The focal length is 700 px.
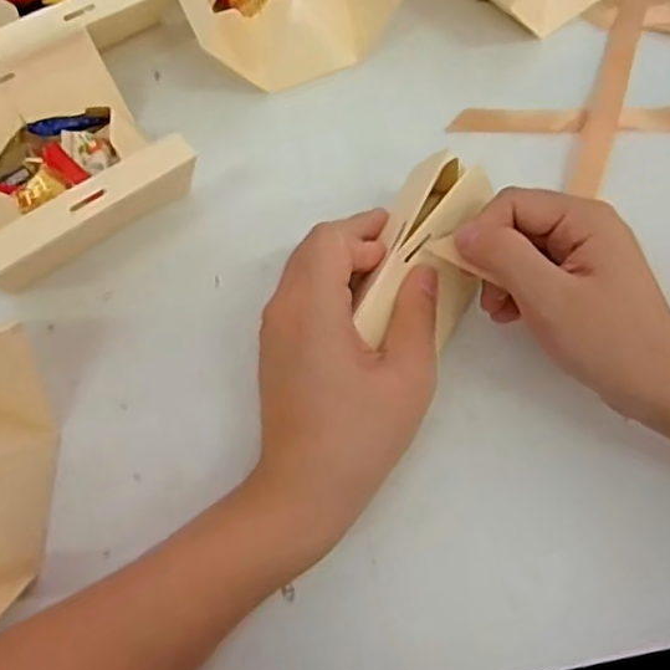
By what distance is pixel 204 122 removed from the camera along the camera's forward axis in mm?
486

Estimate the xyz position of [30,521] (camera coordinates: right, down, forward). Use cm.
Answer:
(-15.2, 9.1, 37.4)

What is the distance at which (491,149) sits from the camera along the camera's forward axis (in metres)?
0.467

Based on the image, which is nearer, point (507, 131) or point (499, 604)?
point (499, 604)

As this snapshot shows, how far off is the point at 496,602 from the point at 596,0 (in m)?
0.442

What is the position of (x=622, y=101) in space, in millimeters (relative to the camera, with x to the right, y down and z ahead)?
(208, -169, 486)

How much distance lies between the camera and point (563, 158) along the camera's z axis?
1.509 feet

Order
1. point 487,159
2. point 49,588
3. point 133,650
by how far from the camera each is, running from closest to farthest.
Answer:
point 133,650 → point 49,588 → point 487,159

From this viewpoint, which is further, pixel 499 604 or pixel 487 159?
pixel 487 159

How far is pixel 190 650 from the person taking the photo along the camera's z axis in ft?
1.026

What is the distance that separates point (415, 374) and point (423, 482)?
71mm

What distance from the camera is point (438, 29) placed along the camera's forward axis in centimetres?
51.0

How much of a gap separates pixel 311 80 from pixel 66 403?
0.894 ft

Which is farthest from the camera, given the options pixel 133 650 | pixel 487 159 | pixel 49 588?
pixel 487 159

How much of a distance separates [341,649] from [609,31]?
461 millimetres

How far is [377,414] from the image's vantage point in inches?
13.07

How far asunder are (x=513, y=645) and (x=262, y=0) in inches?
16.65

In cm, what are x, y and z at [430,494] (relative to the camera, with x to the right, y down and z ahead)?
(5.1, 8.2, 38.4)

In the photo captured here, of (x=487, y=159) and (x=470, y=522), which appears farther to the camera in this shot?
(x=487, y=159)

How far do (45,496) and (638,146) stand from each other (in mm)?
422

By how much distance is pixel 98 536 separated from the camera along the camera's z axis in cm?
38.2

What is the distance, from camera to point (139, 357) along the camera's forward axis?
0.422 metres

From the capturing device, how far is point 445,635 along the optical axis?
14.48 inches
